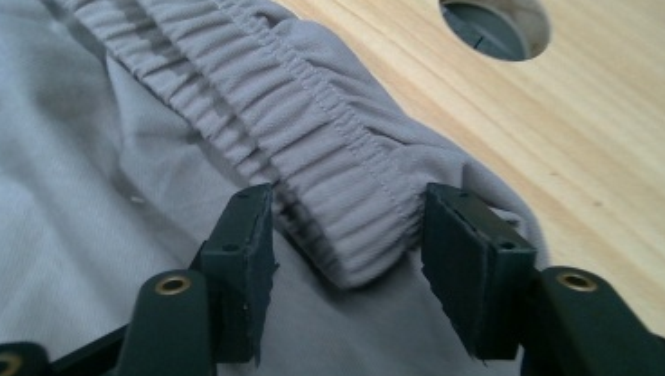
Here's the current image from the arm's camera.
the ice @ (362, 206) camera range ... Not in the image.
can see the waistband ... True.
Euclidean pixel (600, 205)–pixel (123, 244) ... 15.3 centimetres.
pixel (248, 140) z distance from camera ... 11.1 centimetres.
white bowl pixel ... Not in the image.
